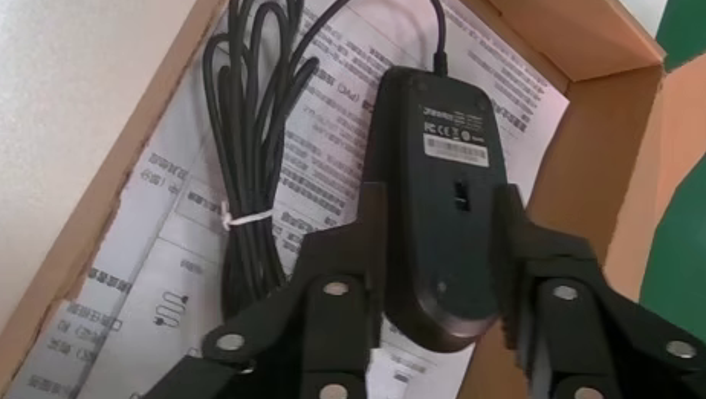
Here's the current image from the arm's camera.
Looking through the camera, the mouse seen at (440, 205) is about 21.6 centimeters away.
The vector from the printed sheet seen at (197, 265) to point (255, 181) has a length of 3.2 centimeters.
Measured point to point, point (612, 253) and the mouse seen at (440, 205) are 7.6 centimeters apart.
From the lens, point (254, 207) is about 21.2 centimeters away.
